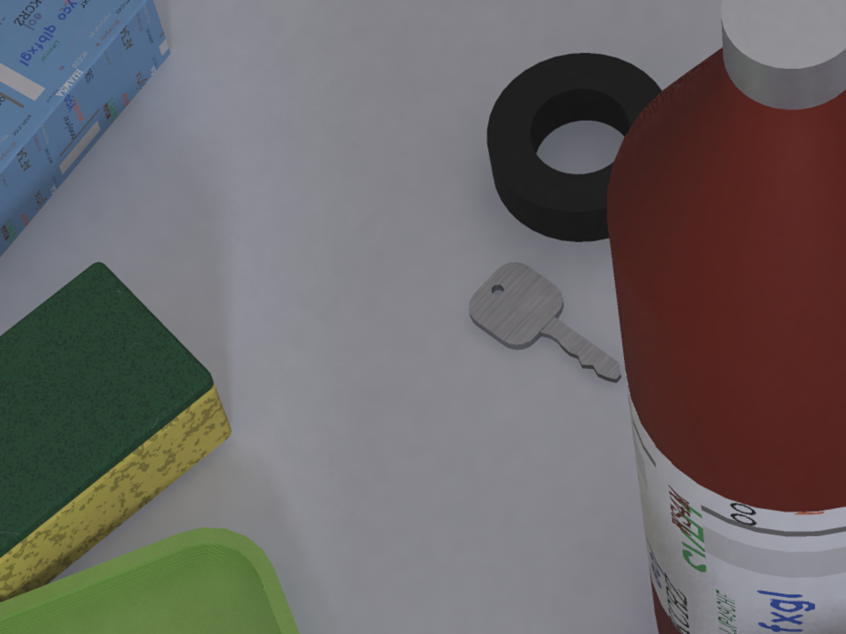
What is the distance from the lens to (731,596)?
32.68 inches

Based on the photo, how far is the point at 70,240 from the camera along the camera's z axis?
1.02 metres

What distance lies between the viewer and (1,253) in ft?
3.33

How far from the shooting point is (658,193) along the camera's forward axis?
27.81 inches

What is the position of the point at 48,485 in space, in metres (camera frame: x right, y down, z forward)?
(-0.112, 0.050, 0.931)

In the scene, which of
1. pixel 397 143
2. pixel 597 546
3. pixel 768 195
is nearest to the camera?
pixel 768 195

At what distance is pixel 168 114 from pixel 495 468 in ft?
0.57

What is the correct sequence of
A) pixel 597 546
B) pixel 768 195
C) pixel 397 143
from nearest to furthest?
pixel 768 195 → pixel 597 546 → pixel 397 143

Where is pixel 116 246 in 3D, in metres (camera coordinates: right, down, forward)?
(-0.100, -0.023, 1.015)

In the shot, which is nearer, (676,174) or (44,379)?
(676,174)

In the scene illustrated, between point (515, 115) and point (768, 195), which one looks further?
point (515, 115)

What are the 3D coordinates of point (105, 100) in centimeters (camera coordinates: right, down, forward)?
(-10.4, -7.1, 102.6)

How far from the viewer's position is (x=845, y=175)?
68.0 cm

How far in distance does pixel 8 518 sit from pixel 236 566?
0.07 m

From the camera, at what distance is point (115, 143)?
1.03 m

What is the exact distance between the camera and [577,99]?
39.66 inches

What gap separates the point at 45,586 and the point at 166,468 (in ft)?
0.17

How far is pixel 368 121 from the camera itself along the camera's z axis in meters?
1.03

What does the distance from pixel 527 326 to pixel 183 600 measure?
13.8 centimetres

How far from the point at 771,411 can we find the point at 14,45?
0.38 metres

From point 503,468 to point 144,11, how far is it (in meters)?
0.20

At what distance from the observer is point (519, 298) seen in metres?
0.98

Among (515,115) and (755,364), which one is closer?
(755,364)
